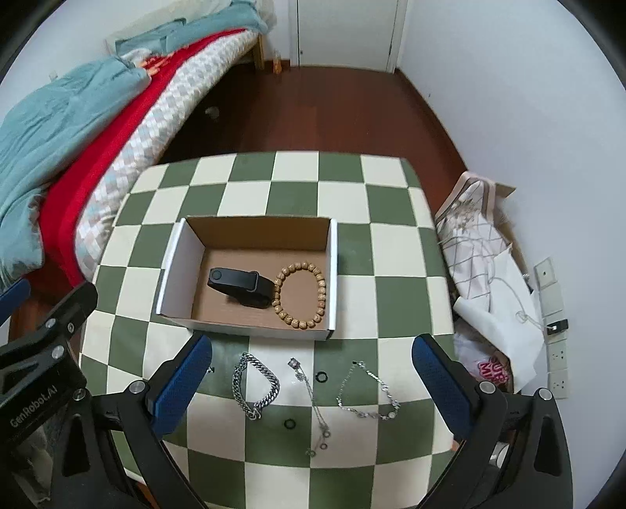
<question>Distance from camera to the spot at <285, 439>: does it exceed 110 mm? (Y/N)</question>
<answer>Y</answer>
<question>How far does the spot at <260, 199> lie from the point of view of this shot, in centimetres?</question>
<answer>35.6</answer>
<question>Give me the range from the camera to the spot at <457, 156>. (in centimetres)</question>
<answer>99.1</answer>
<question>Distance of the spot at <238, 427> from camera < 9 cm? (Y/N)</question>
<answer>N</answer>
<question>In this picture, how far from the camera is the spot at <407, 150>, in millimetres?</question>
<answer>1077</answer>
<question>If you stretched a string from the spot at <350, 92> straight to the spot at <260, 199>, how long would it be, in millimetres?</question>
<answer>1528</answer>
